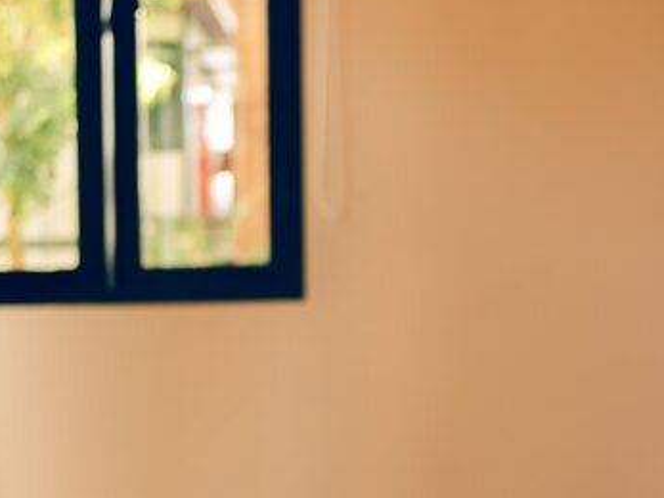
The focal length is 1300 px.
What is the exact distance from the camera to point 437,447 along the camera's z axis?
245 centimetres

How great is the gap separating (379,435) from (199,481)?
1.16 feet

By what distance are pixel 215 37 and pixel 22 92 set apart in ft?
1.34

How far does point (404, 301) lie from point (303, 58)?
0.51m

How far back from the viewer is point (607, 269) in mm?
2469

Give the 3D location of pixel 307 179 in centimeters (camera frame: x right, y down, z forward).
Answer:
(-5, -14, 252)

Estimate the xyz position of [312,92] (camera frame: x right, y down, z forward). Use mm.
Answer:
(-37, -302, 2529)

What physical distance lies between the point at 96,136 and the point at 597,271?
102 centimetres

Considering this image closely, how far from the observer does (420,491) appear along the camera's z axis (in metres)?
2.44

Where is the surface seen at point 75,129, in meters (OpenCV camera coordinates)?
(-0.51, -0.24, 2.63)

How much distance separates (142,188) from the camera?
2.66m

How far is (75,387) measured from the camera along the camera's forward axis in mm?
2497

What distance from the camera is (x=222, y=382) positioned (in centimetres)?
248

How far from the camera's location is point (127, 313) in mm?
2509

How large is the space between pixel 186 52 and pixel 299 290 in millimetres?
560

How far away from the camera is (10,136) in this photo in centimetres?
267

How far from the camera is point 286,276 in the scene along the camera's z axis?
8.27 ft

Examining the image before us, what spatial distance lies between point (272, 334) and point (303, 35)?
1.91 feet
